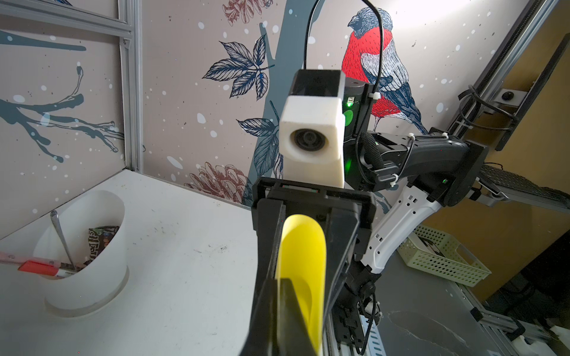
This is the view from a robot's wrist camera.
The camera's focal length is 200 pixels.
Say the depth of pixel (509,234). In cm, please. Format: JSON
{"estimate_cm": 87.6}
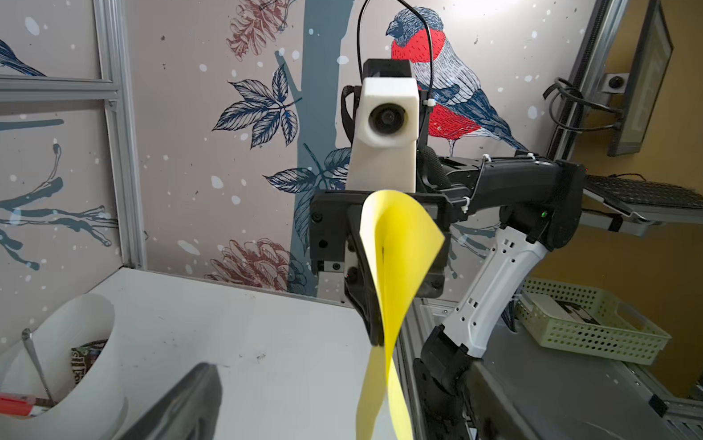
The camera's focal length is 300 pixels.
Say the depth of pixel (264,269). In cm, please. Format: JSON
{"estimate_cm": 84.6}
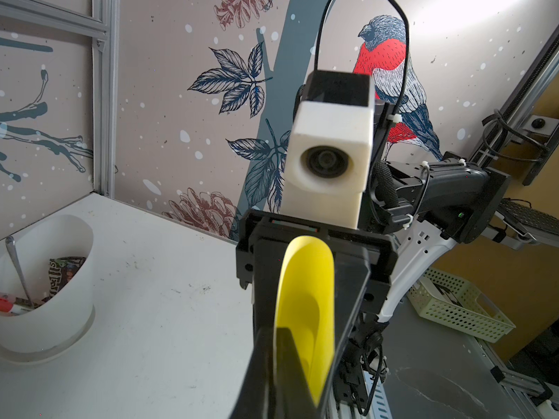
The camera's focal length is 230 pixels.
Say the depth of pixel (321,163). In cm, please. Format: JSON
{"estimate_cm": 11.0}
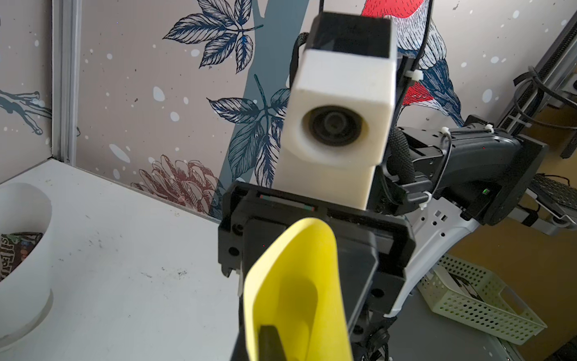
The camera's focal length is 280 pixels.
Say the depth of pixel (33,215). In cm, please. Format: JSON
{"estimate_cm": 34.4}
